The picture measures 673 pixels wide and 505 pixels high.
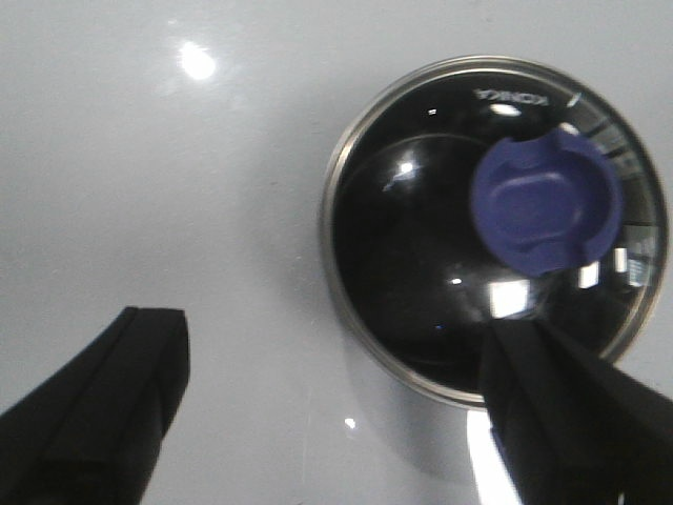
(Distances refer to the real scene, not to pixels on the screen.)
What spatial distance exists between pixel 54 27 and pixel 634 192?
1.167 feet

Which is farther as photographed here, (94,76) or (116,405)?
(94,76)

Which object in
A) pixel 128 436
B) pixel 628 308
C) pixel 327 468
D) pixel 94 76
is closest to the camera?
pixel 128 436

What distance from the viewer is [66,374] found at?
84 mm

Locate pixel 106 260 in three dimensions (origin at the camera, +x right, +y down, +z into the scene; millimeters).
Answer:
(-140, 19, 315)

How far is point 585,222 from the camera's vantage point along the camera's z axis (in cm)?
20.5

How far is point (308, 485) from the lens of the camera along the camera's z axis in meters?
0.304

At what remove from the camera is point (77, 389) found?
8.1 cm

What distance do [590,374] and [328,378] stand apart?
245 millimetres

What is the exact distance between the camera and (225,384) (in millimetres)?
309

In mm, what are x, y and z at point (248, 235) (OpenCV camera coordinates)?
(-56, 4, 324)

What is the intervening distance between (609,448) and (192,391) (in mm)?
270

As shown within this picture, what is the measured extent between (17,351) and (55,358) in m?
0.022

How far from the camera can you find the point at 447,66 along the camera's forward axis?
0.256 m

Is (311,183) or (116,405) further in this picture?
(311,183)

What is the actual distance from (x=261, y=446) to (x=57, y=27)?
29.3 centimetres

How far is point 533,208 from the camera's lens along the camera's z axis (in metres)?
0.208

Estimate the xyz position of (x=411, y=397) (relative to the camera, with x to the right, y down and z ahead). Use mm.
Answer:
(45, 103, 317)

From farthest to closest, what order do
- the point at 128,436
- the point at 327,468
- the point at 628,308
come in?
the point at 327,468 → the point at 628,308 → the point at 128,436

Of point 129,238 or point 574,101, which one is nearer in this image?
point 574,101

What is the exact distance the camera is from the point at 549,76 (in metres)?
0.260

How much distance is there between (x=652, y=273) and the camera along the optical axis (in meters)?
0.246

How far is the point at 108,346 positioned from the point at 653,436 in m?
0.086
